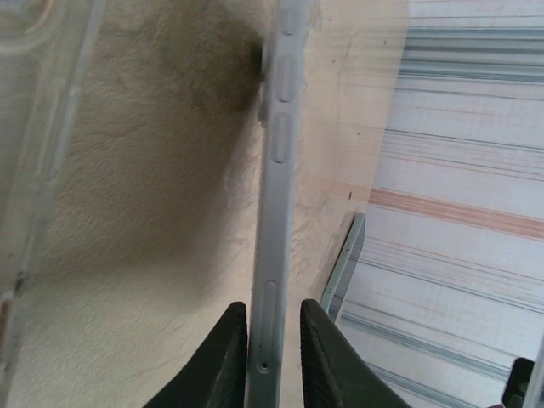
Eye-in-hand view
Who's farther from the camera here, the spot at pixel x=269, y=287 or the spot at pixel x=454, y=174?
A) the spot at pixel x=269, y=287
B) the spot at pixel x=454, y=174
B)
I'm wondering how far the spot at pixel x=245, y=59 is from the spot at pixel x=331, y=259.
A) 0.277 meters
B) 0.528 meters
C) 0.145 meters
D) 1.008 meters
A)
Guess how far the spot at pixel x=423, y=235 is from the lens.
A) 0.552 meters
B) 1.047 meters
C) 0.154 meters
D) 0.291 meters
A)
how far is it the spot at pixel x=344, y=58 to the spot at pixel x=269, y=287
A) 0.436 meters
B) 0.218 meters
B)
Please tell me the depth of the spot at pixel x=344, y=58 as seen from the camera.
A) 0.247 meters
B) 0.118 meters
A)
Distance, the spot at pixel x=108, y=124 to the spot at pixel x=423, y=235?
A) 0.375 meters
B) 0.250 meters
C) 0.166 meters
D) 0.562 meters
D)
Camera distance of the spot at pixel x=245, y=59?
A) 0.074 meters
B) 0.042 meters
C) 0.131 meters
C)
